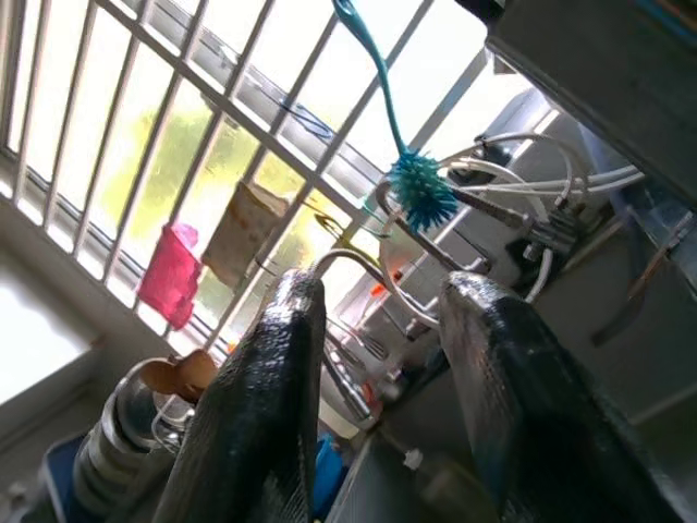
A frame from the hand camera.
**Question:** Estimate the distance from the camera to the surface at (160, 151).
**Answer:** 91.0 centimetres.

**Question:** Identify whichever of the surface at (117, 449) and the surface at (237, 27) lies farther from the camera.
**Answer:** The surface at (117, 449).

**Question:** Depth to the surface at (122, 444), please.
**Answer:** 87.6 centimetres.

**Question:** what is distance of the surface at (291, 116) to the camera
**Answer:** 73.3 centimetres.

